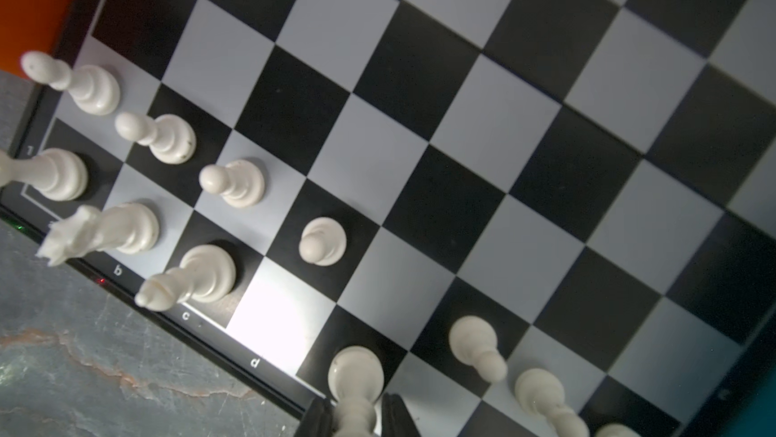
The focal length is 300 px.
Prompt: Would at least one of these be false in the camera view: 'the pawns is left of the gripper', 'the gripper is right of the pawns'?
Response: yes

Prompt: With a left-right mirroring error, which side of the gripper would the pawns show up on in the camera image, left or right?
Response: left

